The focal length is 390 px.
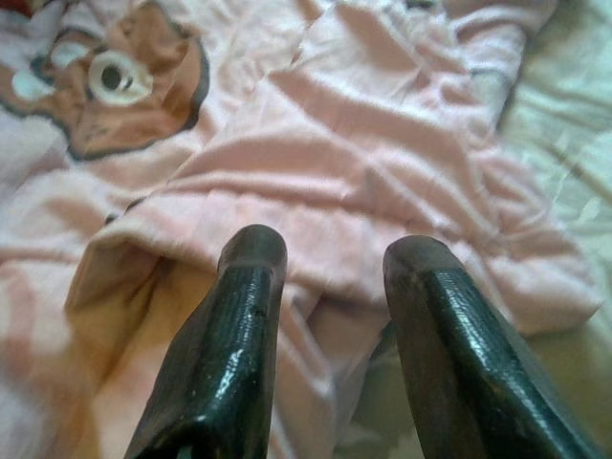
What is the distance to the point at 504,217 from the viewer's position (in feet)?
0.791

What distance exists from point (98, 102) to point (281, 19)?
20.3cm

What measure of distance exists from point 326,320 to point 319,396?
0.034 meters

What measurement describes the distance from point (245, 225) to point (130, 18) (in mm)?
322

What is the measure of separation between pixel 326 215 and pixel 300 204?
0.050 ft

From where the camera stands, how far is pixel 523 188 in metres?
0.249

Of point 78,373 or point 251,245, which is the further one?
point 78,373

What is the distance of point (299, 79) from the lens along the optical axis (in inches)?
11.86

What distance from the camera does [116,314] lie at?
0.178m

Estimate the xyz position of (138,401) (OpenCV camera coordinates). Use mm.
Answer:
(-67, 68, 153)

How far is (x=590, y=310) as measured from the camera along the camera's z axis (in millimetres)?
220

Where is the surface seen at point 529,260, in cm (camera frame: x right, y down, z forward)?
(13.5, 1.8, 23.0)

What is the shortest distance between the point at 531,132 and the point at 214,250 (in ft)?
0.993

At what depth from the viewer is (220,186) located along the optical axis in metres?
0.207

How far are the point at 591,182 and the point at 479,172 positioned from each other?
0.121 meters

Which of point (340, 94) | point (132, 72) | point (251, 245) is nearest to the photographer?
point (251, 245)

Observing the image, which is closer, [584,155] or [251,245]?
[251,245]

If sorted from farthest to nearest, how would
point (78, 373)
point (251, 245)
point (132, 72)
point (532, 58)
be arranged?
1. point (532, 58)
2. point (132, 72)
3. point (78, 373)
4. point (251, 245)

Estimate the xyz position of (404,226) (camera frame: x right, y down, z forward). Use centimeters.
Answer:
(5.6, -0.3, 21.8)

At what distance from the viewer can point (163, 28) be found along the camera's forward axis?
1.236 feet

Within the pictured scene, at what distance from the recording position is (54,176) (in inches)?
10.28

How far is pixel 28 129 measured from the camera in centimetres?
27.5
